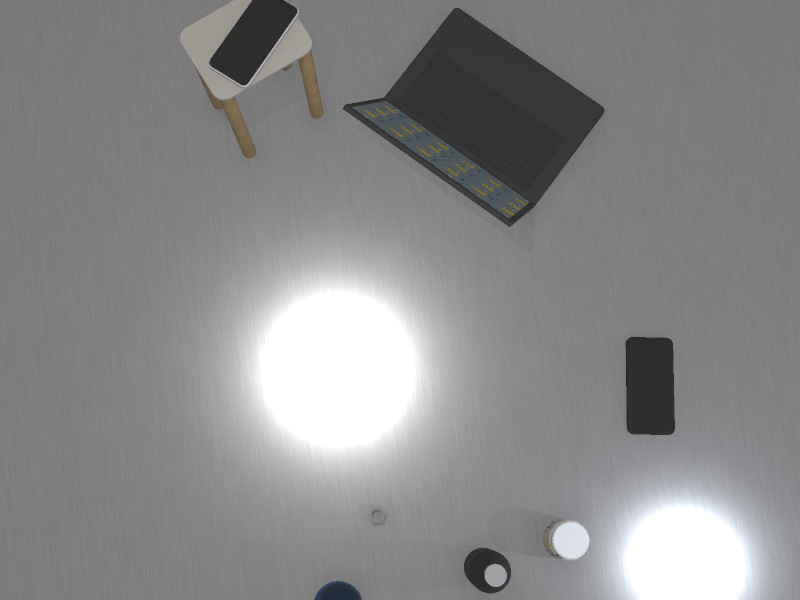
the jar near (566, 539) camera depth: 1.64 meters
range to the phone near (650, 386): 1.77 meters
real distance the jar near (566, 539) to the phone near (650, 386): 0.30 meters
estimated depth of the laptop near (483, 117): 1.85 meters
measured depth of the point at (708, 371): 1.78 meters
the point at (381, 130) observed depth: 1.67 meters
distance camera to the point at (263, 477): 1.75 meters
